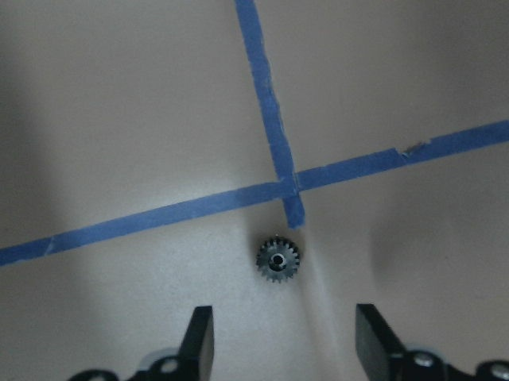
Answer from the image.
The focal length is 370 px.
Work out how much the end effector should move sideways and vertically to point at the black gear. (in mm) Use signs: + is left and down.
[+0, -18]
What is the depth gap between the gripper fingertips and the black gear, along the approach direction only in mm?
33
